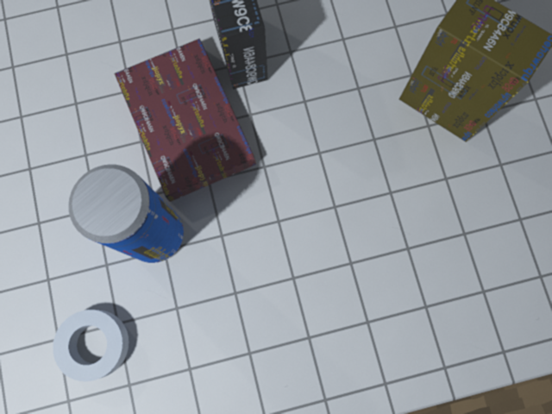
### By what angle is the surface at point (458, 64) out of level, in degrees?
90

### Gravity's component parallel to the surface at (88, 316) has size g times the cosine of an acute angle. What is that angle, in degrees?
90

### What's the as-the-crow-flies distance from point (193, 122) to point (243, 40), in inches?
3.6

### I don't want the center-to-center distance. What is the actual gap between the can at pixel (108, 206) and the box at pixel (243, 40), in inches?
5.0

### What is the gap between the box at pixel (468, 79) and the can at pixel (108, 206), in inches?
9.1

